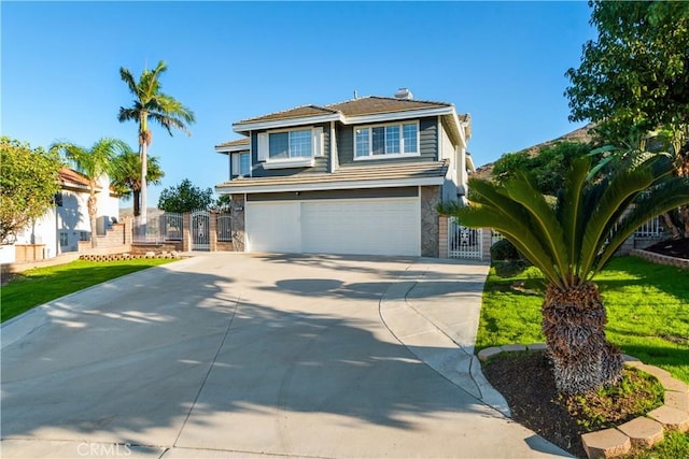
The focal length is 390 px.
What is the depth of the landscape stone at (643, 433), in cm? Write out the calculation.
Edge pixels: (620, 425), (661, 441)
Actual span ~ 36.9 cm
Span in pixels = sqrt((661 - 620)**2 + (441 - 425)**2) = 44 px
Depth = focal length * actual span / span in pixels = 390 * 36.9 / 44 = 327.1 cm
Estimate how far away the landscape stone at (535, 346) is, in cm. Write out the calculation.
Edge pixels: (527, 346), (546, 346)
Actual span ~ 25.9 cm
Span in pixels = 546 - 527 = 19 px
Depth = focal length * actual span / span in pixels = 390 * 25.9 / 19 = 531.6 cm
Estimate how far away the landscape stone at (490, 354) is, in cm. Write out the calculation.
Edge pixels: (478, 359), (501, 347)
Actual span ~ 34.3 cm
Span in pixels = sqrt((501 - 478)**2 + (359 - 347)**2) = 26 px
Depth = focal length * actual span / span in pixels = 390 * 34.3 / 26 = 514.5 cm
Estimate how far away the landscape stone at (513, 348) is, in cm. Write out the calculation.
Edge pixels: (501, 348), (526, 347)
Actual span ~ 34.1 cm
Span in pixels = sqrt((526 - 501)**2 + (348 - 347)**2) = 25 px
Depth = focal length * actual span / span in pixels = 390 * 34.1 / 25 = 532.0 cm
